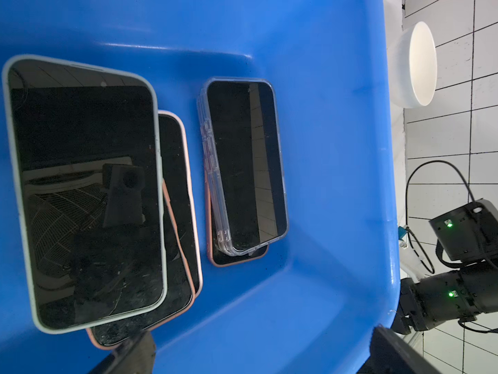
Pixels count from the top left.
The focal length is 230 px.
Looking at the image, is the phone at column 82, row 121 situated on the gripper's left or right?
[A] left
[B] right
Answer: [A]
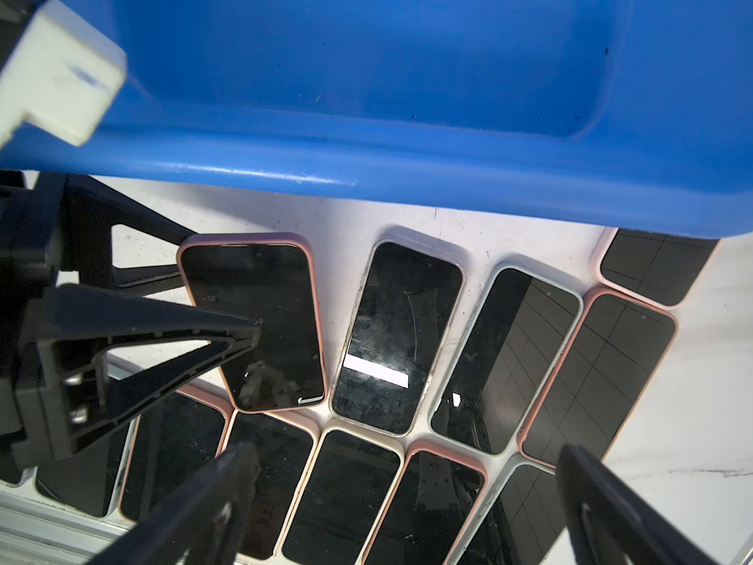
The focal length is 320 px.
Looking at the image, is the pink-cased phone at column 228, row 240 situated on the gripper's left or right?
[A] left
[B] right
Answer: [A]
